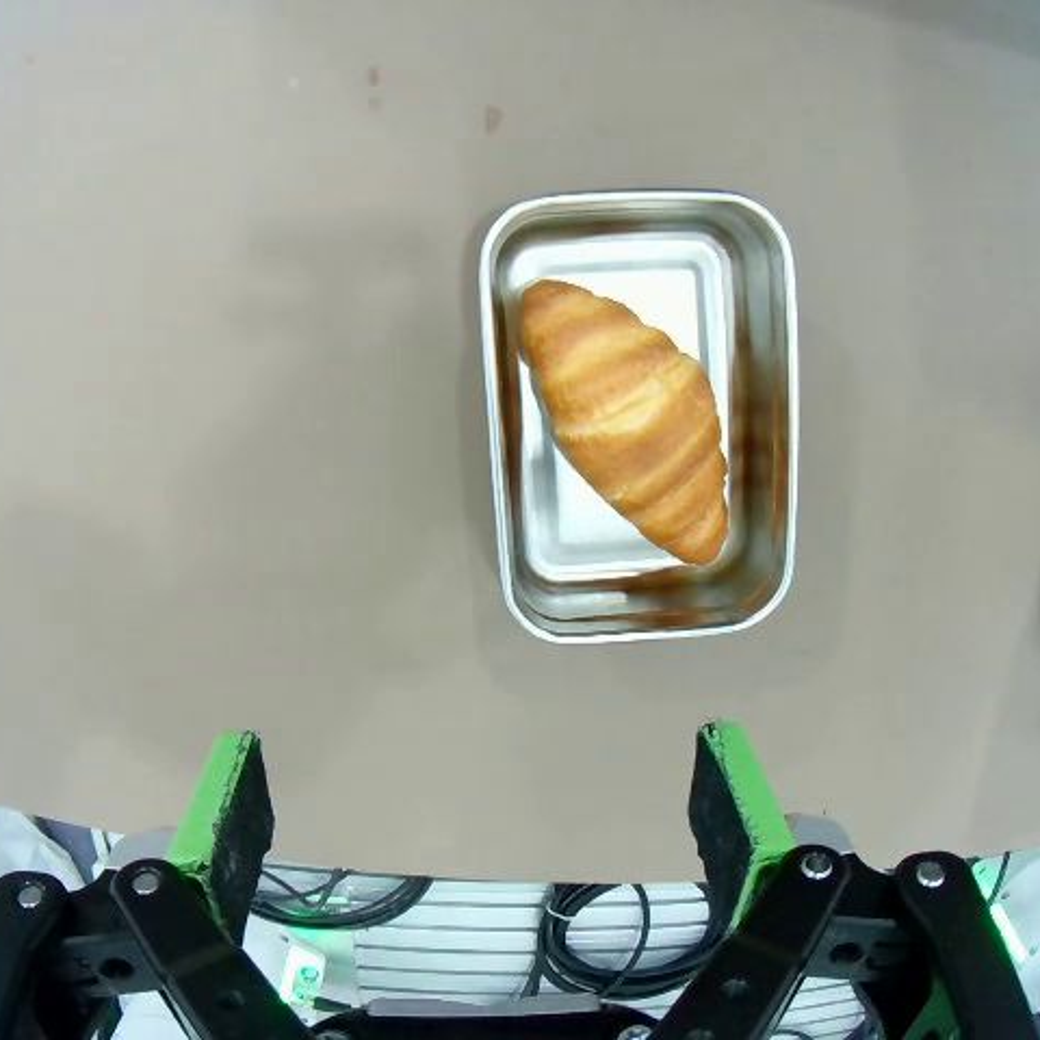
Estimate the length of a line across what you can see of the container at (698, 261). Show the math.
True size ≈ 19.8 cm
Edge pixels: (632, 190), (655, 638)
Apparent size = √((655 − 632)² + (638 − 190)²) = 449 px
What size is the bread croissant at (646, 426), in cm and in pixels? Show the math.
True size ≈ 12.0 cm
Edge pixels: (523, 312), (725, 499)
Apparent size = √((725 − 523)² + (499 − 312)²) = 275 px
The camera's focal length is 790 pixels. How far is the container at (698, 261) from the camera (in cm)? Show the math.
Depth = focal length × true size ÷ apparent size = 790 × 19.8 ÷ 449 = 34.8 cm
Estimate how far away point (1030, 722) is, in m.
0.394
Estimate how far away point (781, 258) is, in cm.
30.2
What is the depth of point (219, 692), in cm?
40.8
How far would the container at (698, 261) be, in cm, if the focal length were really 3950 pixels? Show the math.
Depth = focal length × true size ÷ apparent size = 3950 × 19.8 ÷ 449 = 174.2 cm
